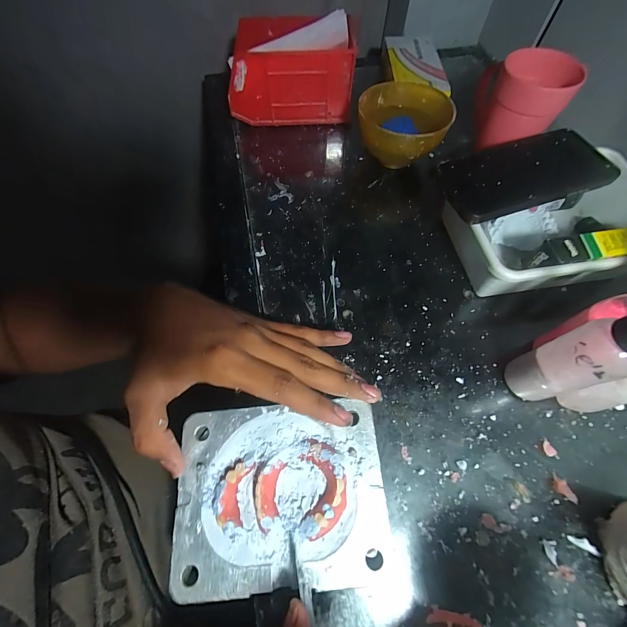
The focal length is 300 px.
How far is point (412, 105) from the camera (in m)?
0.341
